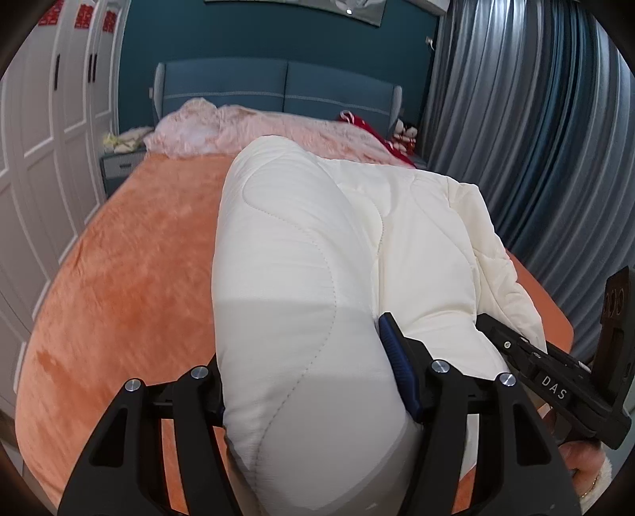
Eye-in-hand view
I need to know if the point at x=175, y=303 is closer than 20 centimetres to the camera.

no

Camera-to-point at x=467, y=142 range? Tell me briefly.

Estimated at 146.6 centimetres.

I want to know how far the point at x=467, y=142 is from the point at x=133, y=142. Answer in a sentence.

It's about 244.9 centimetres.

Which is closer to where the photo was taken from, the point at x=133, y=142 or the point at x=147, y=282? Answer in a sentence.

The point at x=147, y=282 is closer.

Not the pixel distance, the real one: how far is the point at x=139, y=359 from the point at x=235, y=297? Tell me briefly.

Around 40.2 centimetres.

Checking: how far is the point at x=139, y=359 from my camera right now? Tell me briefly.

About 32.1 centimetres.

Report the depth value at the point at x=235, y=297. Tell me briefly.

Close to 9.2 centimetres.

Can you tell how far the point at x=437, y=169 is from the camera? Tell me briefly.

Roughly 184.2 centimetres from the viewpoint.

